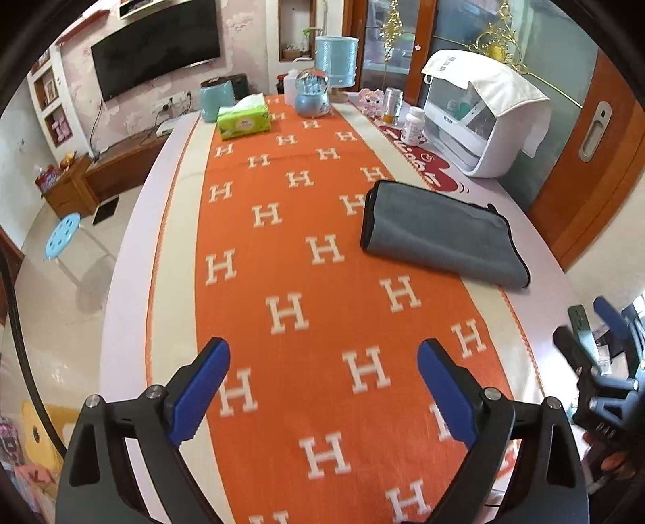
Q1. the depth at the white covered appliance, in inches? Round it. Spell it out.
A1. Fourteen inches

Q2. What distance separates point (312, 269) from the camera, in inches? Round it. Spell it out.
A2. Thirteen inches

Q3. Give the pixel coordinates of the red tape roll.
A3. Red tape roll not visible

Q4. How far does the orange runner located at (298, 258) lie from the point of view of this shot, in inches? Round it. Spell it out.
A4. Thirteen inches

